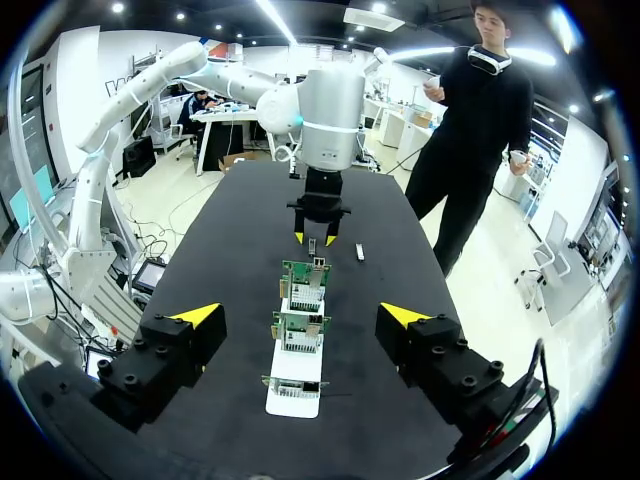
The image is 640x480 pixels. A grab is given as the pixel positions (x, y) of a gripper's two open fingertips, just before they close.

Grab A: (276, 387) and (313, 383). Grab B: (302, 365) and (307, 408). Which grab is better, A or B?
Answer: B

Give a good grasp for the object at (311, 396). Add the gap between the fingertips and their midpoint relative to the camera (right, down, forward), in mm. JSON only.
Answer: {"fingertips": [[295, 398], [297, 373]], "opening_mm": 36, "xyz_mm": [-15, 194, 217]}

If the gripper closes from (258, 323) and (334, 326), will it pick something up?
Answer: Yes

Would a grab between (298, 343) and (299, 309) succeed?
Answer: Yes

